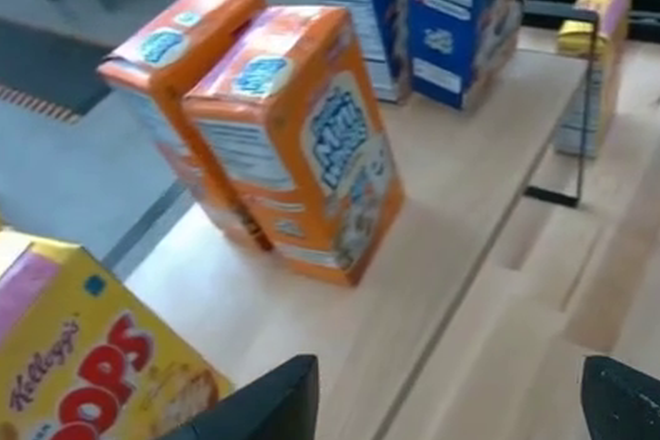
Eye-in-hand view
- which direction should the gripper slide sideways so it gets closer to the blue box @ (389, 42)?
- left
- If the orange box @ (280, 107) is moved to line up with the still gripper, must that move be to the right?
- yep
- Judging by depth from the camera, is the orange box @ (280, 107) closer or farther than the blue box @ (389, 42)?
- closer
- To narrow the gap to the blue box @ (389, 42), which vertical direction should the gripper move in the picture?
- up
